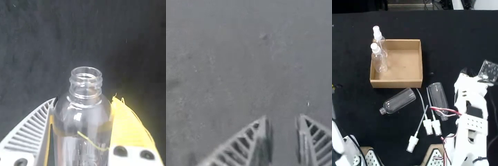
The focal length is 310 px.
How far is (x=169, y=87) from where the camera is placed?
0.276 meters

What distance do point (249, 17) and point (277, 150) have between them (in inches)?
5.30

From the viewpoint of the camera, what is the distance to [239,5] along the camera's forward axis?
309 millimetres

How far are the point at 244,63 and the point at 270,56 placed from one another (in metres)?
0.023

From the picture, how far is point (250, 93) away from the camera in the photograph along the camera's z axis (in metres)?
0.250

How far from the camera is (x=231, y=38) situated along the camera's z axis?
0.288 metres

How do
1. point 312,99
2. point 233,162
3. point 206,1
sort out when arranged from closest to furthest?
point 233,162, point 312,99, point 206,1

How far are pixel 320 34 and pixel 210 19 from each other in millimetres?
109

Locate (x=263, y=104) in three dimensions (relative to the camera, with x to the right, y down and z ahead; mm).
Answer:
(11, 16, 241)

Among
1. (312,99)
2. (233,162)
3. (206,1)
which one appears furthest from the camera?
(206,1)

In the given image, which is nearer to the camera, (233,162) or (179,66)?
(233,162)

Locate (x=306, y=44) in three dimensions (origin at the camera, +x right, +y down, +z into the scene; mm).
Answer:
(48, -32, 261)

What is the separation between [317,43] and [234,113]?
0.291ft

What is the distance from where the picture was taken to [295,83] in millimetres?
243

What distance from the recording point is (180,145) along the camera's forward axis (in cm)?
24.3

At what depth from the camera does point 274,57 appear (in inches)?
10.35

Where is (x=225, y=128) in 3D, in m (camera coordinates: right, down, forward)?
(-0.017, 0.034, 0.239)

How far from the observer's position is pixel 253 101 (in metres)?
0.245

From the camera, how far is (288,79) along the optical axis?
24.7 cm

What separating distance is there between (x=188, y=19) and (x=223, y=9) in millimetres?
35

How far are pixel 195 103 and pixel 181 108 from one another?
1.1cm

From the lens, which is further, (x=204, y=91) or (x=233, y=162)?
(x=204, y=91)
